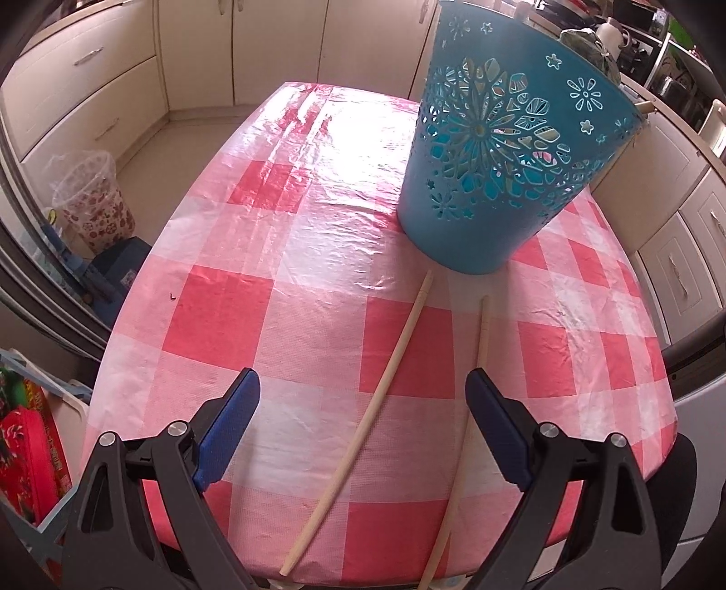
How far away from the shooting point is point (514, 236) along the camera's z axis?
14.7cm

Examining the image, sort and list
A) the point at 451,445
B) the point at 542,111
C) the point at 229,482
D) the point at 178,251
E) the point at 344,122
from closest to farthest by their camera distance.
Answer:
the point at 542,111 → the point at 229,482 → the point at 451,445 → the point at 178,251 → the point at 344,122

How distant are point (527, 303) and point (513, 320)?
0.079 ft

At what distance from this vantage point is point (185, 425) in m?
0.066

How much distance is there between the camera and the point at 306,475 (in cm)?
10.8

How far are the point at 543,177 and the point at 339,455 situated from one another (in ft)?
0.535

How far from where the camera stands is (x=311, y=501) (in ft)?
0.332

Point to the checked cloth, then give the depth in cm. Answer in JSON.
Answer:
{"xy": [272, 254], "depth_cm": 16.5}

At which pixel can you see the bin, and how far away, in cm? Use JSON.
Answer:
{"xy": [513, 154], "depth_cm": 10.1}

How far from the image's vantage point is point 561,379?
15.7 cm

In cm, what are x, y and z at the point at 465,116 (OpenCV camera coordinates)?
(4.9, -8.4, 10.5)

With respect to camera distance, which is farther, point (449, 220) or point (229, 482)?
point (449, 220)

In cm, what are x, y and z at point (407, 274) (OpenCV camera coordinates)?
(3.0, -1.3, 17.8)

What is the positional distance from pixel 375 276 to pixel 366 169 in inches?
4.35

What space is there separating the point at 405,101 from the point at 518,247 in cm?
29.8

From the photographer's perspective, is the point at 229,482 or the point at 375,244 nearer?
the point at 229,482

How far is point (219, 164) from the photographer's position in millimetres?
195

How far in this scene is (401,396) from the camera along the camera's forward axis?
0.449 feet

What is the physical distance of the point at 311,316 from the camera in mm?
151
